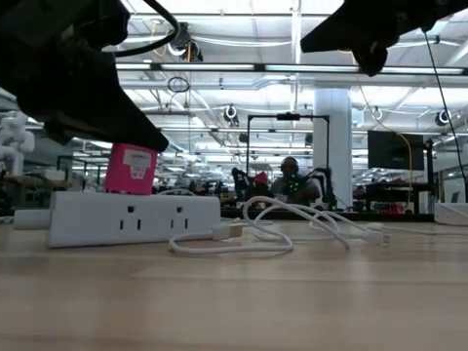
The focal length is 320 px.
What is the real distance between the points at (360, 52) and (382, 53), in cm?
5.6
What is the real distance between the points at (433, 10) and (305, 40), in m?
0.133
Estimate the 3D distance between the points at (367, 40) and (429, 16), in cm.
6.9
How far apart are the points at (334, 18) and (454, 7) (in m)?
0.125
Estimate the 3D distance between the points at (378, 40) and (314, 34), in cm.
7.9
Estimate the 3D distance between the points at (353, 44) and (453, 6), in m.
0.106
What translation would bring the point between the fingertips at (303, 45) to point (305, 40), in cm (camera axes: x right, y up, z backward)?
0.2, 0.3, 0.5
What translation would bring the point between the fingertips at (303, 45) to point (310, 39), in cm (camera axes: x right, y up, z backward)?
0.7, 0.3, 0.8
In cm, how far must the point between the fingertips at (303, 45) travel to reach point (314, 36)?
1.5
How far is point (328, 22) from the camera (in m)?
0.337
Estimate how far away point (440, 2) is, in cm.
31.5
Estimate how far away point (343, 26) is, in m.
0.333
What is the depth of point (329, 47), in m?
0.345
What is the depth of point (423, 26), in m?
0.358
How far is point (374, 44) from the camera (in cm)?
37.9
